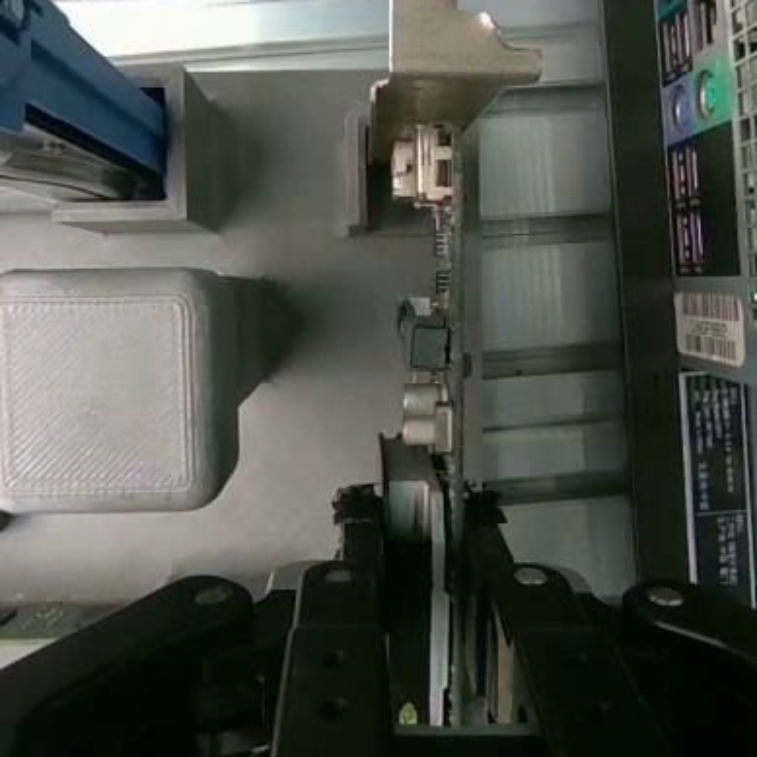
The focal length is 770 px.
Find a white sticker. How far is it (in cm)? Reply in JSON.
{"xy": [709, 325], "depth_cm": 19.9}
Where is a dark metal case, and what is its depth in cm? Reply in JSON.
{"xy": [621, 213], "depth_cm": 21.7}
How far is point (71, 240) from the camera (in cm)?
22.8
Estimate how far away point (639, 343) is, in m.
0.219
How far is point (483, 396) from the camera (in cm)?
23.6
